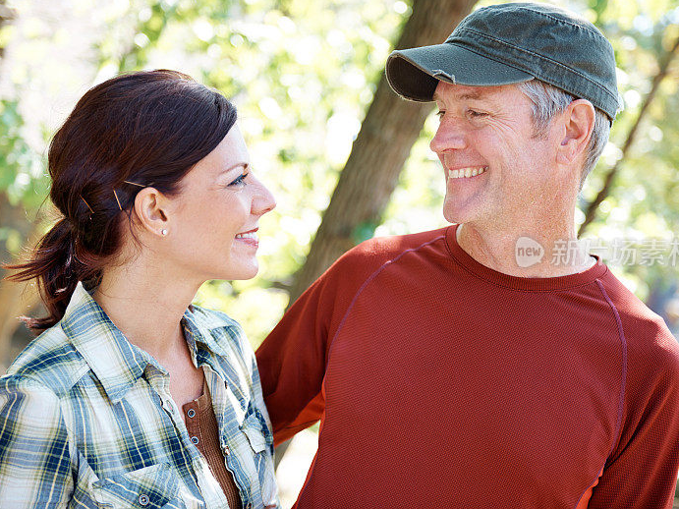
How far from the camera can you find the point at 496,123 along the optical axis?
5.72 ft

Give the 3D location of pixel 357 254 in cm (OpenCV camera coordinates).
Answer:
(5, 0, 201)

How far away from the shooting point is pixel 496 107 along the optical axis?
68.5 inches

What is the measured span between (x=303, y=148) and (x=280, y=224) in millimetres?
982

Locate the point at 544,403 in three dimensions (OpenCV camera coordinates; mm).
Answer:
(482, 349, 1610)

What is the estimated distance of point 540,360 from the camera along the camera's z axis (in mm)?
1640

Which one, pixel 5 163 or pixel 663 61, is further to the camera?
pixel 663 61

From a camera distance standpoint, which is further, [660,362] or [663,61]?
[663,61]

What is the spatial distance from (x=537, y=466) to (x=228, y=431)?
75cm

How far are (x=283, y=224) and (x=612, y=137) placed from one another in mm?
2793

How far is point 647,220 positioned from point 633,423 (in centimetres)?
346

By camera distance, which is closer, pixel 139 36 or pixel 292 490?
pixel 139 36

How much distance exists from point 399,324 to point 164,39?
2916 mm

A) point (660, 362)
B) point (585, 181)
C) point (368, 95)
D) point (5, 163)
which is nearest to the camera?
point (660, 362)

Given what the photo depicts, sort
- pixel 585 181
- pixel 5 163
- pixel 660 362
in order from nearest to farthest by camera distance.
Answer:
pixel 660 362 → pixel 585 181 → pixel 5 163

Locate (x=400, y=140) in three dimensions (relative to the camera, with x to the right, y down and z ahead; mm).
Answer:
(252, -474, 2834)

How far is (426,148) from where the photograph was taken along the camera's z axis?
4376mm

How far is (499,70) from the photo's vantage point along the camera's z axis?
1.69m

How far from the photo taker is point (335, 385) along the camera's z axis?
182 centimetres

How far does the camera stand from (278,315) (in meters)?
4.09

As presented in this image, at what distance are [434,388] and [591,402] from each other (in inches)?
14.4

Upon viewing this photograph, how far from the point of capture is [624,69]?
3.50 metres

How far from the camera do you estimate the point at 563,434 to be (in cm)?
158
